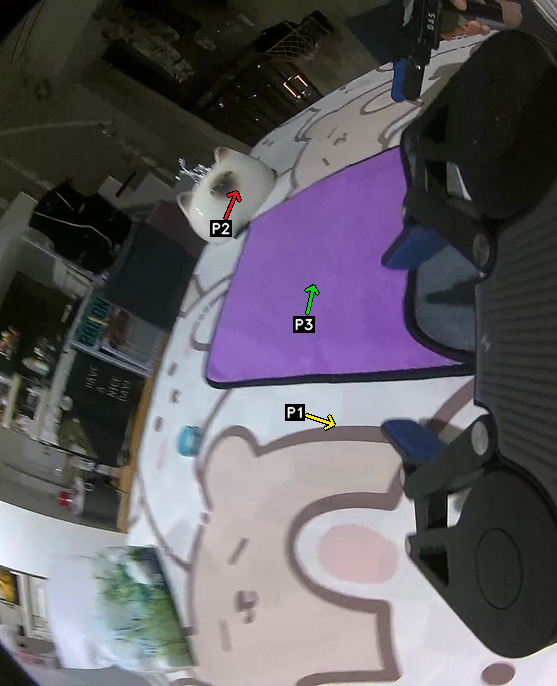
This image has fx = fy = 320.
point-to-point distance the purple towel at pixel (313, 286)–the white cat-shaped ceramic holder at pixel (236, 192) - 28.0cm
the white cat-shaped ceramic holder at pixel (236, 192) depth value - 47.4cm
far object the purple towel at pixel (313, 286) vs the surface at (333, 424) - The purple towel at pixel (313, 286)
